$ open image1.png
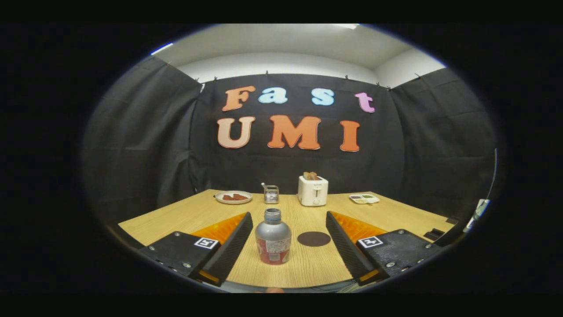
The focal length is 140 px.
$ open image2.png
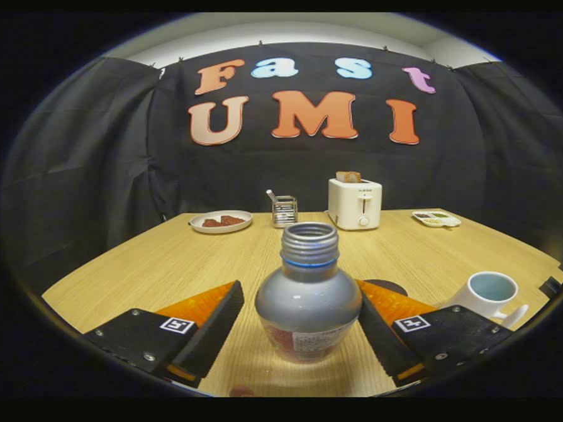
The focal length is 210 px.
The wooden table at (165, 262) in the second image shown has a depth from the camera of 348 mm.
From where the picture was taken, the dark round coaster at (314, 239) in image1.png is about 324 mm away.
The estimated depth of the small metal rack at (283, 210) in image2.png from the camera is 556 mm.
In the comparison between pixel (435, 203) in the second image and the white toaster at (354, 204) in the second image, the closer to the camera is the white toaster at (354, 204) in the second image.
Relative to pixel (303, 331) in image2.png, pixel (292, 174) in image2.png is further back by 620 mm.
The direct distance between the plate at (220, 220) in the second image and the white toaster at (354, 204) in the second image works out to 375 mm.
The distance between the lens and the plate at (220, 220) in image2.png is 588 mm.
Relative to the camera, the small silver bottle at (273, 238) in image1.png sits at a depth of 207 mm.
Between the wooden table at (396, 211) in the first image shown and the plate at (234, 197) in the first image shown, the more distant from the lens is the plate.
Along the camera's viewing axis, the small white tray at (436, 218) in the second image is 487 mm out.
